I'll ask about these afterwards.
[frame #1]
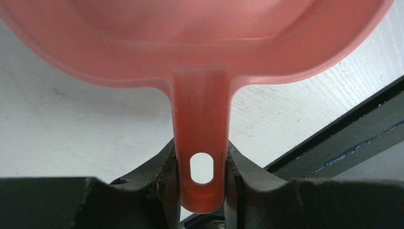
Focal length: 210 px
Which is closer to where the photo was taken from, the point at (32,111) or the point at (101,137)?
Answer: the point at (32,111)
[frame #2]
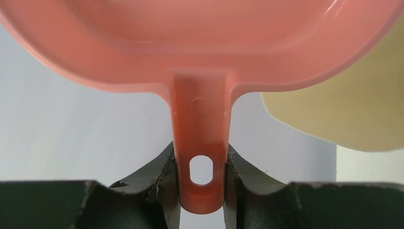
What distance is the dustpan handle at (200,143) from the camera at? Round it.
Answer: 0.10 metres
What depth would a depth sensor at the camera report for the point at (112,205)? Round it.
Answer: 0.04 metres
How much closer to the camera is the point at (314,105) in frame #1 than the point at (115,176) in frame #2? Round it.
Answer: 0.22 metres
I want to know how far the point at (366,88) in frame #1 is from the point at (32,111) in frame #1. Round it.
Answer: 0.27 metres
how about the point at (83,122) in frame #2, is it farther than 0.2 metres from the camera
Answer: yes
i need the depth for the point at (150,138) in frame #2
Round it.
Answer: 0.43 metres
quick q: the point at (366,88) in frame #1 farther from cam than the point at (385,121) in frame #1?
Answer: no
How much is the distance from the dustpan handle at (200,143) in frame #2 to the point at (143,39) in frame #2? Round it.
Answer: 0.06 metres
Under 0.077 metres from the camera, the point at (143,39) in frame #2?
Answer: no
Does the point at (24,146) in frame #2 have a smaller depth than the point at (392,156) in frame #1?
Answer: no
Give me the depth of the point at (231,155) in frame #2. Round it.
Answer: 0.10 metres
